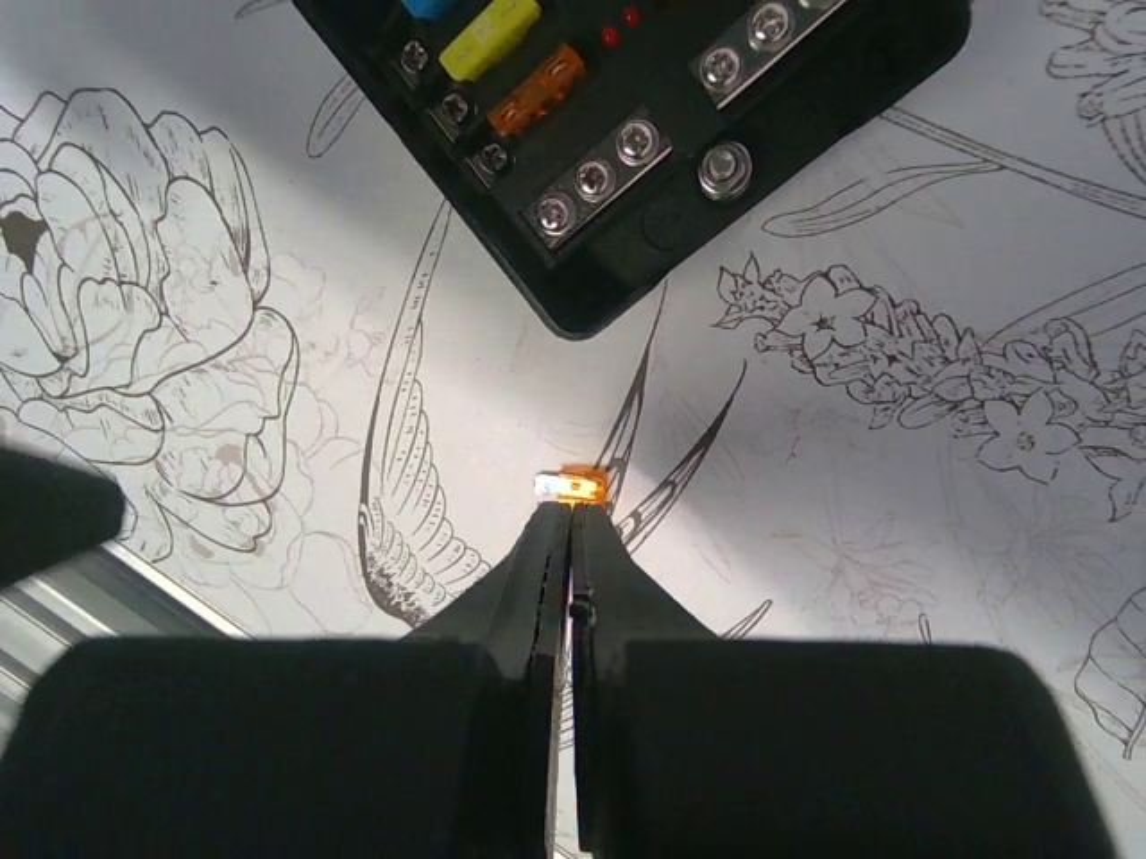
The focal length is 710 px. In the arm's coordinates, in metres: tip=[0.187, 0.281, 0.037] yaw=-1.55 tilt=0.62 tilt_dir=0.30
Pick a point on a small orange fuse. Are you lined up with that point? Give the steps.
Small orange fuse: pixel (577, 484)
Going straight down, the gripper lands at: (581, 469)
Error right in the picture: about 0.000 m
Error up in the picture: about -0.003 m
Picture right, in the arm's axes = (cos(yaw), sin(yaw)) = (cos(-1.55), sin(-1.55)) = (0.021, -1.000)
Picture up, in the arm's axes = (-sin(yaw), cos(yaw)) = (1.000, 0.021)
Move = error right * picture right + error up * picture up = 0.000 * (0.021, -1.000) + (-0.003) * (1.000, 0.021) = (-0.003, 0.000) m
New position = tip + move = (0.187, 0.281) + (-0.003, 0.000) = (0.184, 0.281) m
Length of the move = sqrt((-0.003)^2 + 0.000^2) = 0.003 m
Lined up (within 0.02 m)? 0.003 < 0.02, so yes
